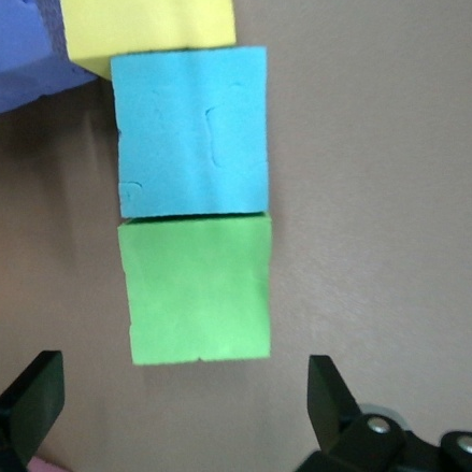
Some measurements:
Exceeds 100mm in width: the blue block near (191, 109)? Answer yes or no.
no
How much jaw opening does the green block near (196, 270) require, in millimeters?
56
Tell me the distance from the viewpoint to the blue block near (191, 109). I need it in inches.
6.1
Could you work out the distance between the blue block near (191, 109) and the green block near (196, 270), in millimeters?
62
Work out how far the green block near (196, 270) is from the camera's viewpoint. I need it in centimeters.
16.6
